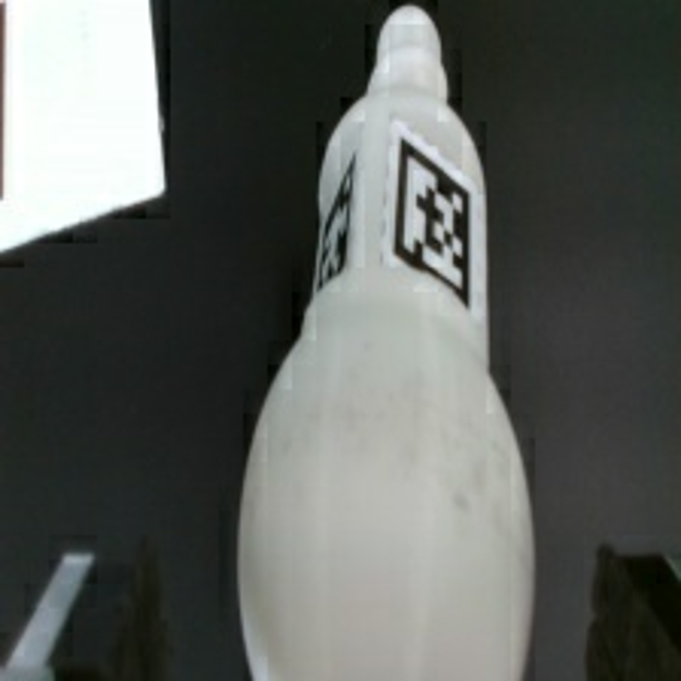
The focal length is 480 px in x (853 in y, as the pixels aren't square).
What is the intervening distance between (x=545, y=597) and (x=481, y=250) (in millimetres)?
58

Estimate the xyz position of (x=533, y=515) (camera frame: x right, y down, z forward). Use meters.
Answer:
(0.053, 0.029, 0.137)

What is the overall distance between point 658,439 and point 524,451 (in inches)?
1.60

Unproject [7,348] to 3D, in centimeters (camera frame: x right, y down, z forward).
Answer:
(-9.9, 0.2, 14.1)

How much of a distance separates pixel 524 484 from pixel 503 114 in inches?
4.10

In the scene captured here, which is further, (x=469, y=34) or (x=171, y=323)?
(x=469, y=34)

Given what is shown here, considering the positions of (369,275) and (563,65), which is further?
(563,65)

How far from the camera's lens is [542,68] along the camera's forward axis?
0.176m

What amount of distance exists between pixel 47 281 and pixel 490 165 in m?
0.144

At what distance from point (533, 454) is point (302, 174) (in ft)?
0.288

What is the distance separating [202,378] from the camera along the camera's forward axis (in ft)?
0.465

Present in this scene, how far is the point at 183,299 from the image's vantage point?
5.82 inches

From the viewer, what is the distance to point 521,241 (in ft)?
0.518

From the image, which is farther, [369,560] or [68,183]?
[68,183]

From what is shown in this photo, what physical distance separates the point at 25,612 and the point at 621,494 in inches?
6.43

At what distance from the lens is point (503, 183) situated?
6.43 inches

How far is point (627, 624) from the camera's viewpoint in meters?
0.075

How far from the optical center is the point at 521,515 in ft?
0.275

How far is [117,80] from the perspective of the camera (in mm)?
166

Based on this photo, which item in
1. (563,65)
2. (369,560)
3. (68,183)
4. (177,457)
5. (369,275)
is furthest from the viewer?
(563,65)

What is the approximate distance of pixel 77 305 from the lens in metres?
0.146

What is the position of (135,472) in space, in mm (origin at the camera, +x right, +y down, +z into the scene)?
(-58, 22, 134)

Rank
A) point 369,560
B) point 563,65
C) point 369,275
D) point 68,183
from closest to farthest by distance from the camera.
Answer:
point 369,560 < point 369,275 < point 68,183 < point 563,65
